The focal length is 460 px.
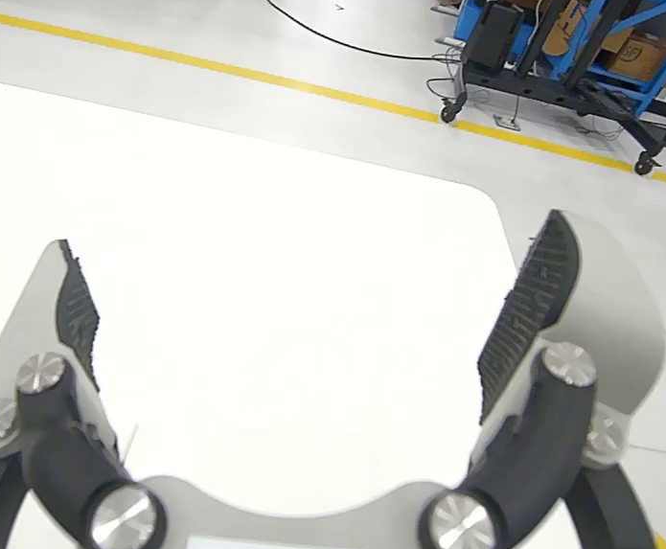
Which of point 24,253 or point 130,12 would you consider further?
point 130,12

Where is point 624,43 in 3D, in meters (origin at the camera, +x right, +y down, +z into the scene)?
(1.613, -1.262, 2.488)

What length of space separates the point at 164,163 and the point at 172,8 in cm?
244.5

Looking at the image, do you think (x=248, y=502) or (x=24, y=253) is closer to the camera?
(x=248, y=502)

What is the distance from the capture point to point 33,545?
225 millimetres

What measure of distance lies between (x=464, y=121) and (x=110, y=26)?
5.907 ft

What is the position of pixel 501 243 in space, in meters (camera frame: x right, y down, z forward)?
(0.174, -0.033, 0.485)

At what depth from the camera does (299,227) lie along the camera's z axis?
0.422m

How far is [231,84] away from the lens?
6.296 feet

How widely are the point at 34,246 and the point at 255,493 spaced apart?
0.244 m

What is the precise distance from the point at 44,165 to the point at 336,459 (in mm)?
353

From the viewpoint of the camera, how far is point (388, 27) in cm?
278.0

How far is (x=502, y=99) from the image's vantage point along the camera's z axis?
2443mm

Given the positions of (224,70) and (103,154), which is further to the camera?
(224,70)

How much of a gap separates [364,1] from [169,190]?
10.563ft

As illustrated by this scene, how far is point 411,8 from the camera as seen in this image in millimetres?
3129

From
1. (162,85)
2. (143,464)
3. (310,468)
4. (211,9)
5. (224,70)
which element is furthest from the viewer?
(211,9)

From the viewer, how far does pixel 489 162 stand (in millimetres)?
1975

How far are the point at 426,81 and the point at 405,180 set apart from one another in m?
2.129

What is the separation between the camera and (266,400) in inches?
12.37

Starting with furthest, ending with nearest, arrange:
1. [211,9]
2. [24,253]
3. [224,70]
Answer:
[211,9]
[224,70]
[24,253]

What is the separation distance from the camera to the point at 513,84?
2222 mm

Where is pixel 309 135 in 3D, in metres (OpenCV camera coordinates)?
(-0.073, -0.563, 1.805)
